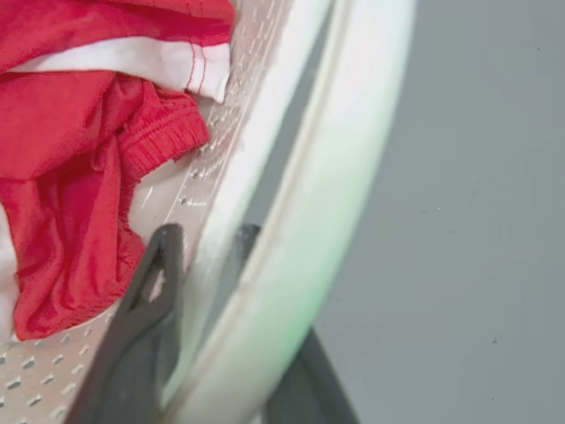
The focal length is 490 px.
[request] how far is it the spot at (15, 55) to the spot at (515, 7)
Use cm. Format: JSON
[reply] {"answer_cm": 40.7}
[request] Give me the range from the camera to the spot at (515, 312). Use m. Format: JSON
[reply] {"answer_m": 0.421}
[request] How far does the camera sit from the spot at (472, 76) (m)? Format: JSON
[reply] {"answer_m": 0.430}
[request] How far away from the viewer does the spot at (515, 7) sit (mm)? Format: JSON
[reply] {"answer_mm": 433}
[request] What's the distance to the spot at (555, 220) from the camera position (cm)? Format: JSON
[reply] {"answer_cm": 43.2}
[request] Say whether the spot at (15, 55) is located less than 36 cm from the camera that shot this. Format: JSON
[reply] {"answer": true}
